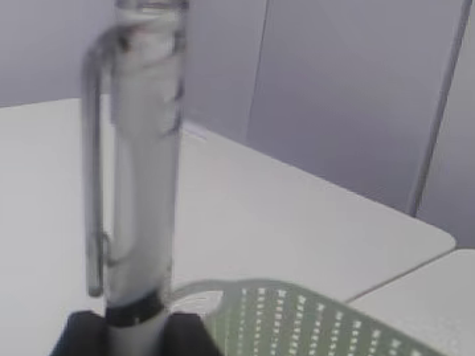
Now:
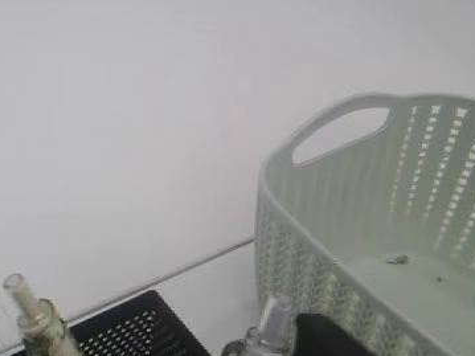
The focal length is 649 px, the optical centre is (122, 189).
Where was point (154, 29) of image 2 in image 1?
[51, 214]
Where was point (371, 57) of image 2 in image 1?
[239, 237]
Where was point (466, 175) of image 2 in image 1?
[294, 346]
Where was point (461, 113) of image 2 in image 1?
[281, 293]
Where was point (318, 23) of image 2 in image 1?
[196, 207]
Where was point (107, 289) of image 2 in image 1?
out of view
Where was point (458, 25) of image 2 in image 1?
[315, 208]
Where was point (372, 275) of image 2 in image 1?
out of view
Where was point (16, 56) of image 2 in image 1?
out of view
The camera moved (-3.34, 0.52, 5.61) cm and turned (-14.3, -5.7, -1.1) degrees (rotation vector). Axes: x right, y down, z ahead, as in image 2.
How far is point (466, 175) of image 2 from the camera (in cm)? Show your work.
Match in image 1: (294, 346)
Lens distortion: small
Without the rotation = (294, 346) rotated by (14.3, 5.7, 1.1) degrees = (358, 187)
Disparity in x = 358 - 466 = -108 px
Pixels from centre = 358 - 122 = 236 px
Depth = (focal length * move right - pixels from centre * move ahead) / disparity = (649 * (-3.34) - 236 * 5.61) / (-108) = (-2167.66 - 1323.96) / (-108) = -3491.62 / (-108) = 32.3 cm
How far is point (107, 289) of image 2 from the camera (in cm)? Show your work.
Match in image 1: out of view, so can't triangulate
Depth: about 33.7 cm
